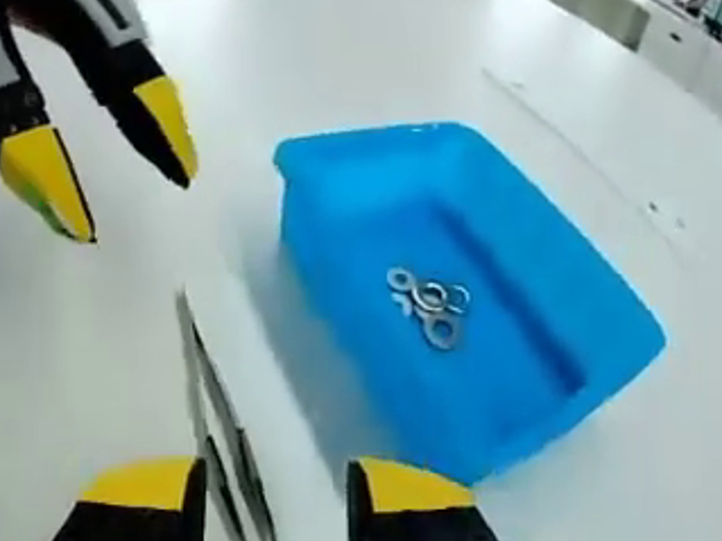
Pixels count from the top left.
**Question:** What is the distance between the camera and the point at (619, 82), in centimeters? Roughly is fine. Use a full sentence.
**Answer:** In this image, the depth of the point at (619, 82) is roughly 61cm.

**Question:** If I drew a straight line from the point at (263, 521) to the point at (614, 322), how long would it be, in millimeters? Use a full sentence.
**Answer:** Going straight from the point at (263, 521) to the point at (614, 322) covers 170mm.

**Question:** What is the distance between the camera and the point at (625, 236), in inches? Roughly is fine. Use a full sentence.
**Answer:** The depth of the point at (625, 236) is 13in.

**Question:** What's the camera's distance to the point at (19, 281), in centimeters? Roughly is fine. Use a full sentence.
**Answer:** The estimated depth of the point at (19, 281) from the camera is 19cm.

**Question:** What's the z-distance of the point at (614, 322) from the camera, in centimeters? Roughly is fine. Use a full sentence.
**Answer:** The point at (614, 322) lies at roughly 20cm from the camera.

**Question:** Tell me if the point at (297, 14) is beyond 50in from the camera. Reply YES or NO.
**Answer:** NO

